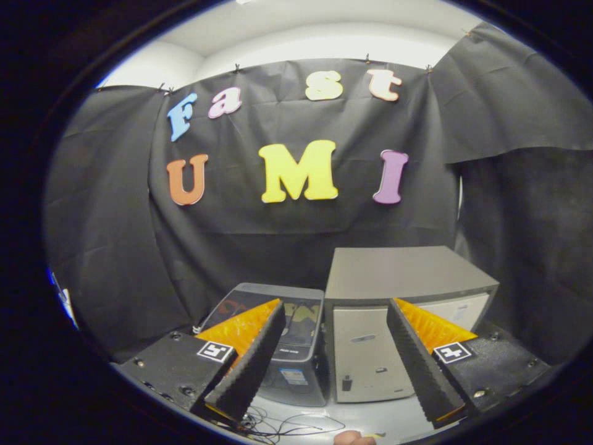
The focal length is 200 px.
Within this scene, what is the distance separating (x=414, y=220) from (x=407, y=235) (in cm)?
5.5

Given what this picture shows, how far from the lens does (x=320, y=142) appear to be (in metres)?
0.526

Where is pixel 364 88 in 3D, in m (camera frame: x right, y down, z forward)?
(0.181, -0.498, 0.466)

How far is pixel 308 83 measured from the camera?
0.497 meters

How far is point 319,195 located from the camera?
0.548 metres

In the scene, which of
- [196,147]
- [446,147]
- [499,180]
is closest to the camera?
[499,180]

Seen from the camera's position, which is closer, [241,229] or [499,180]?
[499,180]

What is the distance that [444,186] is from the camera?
1.476 ft

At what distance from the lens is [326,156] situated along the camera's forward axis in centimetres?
52.9

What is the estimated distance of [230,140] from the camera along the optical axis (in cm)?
57.4

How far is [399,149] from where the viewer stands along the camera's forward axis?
48.6 cm

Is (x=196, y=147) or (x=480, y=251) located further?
(x=196, y=147)

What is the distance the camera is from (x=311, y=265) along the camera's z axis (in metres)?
0.572

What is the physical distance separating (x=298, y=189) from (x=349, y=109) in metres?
0.323

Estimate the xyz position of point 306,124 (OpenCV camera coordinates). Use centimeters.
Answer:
(1.3, -33.2, 52.5)

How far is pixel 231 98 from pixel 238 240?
1.874 feet

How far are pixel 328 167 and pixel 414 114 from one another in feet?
1.159
